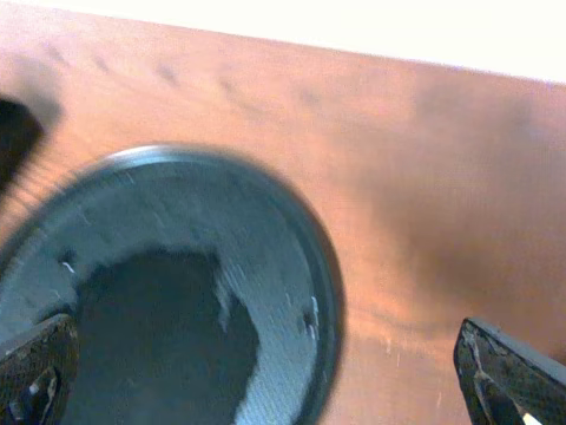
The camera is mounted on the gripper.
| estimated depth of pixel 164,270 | 38 cm |
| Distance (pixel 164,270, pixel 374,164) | 24 cm |
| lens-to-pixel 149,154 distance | 43 cm |
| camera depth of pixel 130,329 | 36 cm |
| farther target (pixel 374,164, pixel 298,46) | pixel 298,46 |
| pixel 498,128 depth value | 41 cm |
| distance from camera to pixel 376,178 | 40 cm |
